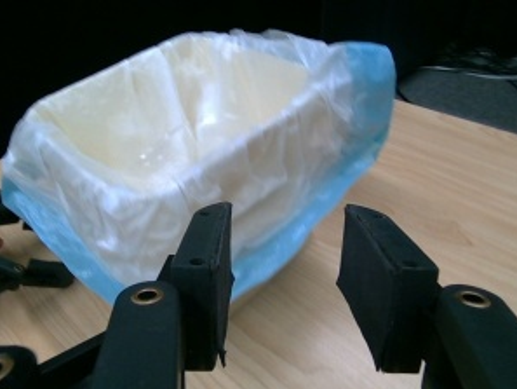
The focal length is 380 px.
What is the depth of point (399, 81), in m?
1.771
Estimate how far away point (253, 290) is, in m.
0.303
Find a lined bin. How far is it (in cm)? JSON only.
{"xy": [185, 147], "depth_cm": 33.4}
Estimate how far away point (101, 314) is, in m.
0.302
